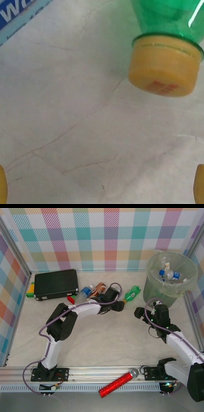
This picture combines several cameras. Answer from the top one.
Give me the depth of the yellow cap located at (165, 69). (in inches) About 4.4 in.
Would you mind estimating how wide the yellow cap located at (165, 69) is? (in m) About 0.028 m.
